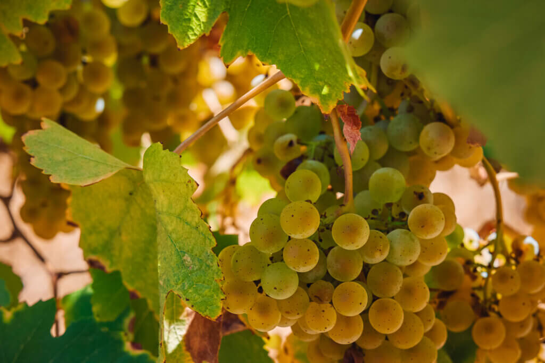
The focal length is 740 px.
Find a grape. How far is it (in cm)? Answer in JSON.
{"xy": [248, 263], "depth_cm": 28.6}
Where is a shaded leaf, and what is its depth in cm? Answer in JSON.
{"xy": [68, 156], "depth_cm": 31.4}
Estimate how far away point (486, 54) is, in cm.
18.5
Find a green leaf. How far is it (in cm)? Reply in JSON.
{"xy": [182, 234], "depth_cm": 28.0}
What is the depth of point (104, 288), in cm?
38.7
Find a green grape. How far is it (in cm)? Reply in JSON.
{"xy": [299, 219], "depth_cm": 27.4}
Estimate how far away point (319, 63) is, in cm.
27.5
